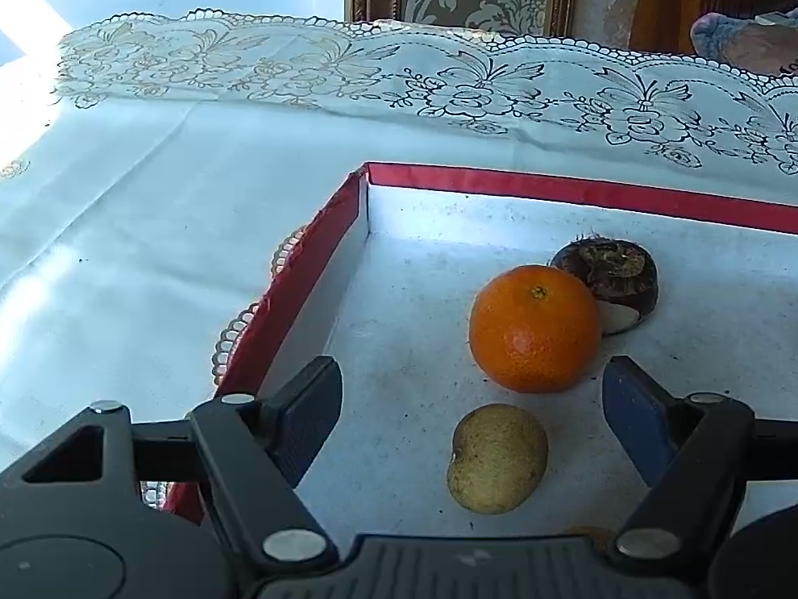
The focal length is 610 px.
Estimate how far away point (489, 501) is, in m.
0.141
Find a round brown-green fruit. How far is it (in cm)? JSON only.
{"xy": [500, 441], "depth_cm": 14.2}
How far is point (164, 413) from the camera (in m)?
0.170
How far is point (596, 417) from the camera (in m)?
0.188
